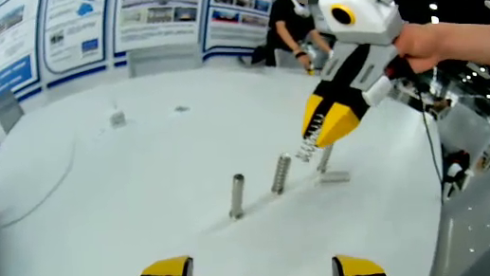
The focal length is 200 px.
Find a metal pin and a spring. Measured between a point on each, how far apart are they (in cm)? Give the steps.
Metal pin: at (235, 212), depth: about 22.1 cm
Spring: at (309, 145), depth: about 19.5 cm
Difference across the image: about 10.6 cm
Depth difference = 22.1 - 19.5 = 2.6 cm
Total distance = sqrt(difference across the image^2 + depth difference^2) = sqrt(10.6^2 + 2.6^2) = 10.9 cm
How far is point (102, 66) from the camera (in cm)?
132.1
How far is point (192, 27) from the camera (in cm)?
172.1
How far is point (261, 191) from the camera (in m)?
0.271
